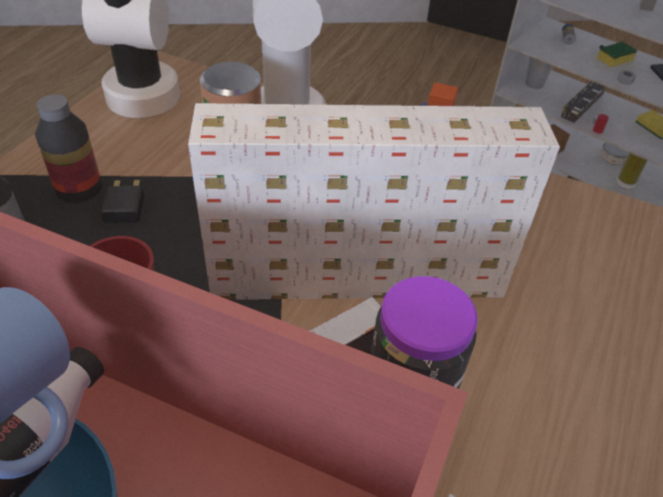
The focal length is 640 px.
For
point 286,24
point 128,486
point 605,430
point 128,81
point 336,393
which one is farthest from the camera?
point 128,81

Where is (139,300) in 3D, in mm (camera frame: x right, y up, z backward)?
(-136, -37, -458)

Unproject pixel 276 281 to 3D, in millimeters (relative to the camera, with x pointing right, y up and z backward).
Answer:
(-54, -32, -629)

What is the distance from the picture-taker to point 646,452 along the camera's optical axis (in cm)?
55.1

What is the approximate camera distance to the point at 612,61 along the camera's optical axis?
5.750 feet

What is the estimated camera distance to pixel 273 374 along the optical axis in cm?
45.0

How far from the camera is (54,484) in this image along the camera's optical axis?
19.54 inches

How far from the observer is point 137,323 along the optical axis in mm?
483

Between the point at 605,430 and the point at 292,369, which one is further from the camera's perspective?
the point at 605,430

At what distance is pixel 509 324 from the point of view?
0.64 metres

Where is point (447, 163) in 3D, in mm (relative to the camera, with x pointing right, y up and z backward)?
(96, 70, -531)

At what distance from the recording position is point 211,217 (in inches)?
22.18

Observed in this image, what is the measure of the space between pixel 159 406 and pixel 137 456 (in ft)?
0.16

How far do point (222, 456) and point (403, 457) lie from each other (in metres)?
0.16

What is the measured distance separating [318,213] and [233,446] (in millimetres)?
210

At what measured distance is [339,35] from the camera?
109.17 inches

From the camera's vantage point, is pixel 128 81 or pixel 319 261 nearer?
pixel 319 261

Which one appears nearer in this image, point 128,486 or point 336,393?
point 336,393

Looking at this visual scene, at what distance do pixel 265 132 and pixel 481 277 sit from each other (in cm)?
26.4

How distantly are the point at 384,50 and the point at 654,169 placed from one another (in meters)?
1.22

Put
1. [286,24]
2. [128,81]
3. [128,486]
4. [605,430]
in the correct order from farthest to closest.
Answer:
[128,81] → [286,24] → [605,430] → [128,486]

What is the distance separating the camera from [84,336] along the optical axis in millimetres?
538

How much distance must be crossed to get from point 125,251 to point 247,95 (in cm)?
22.1
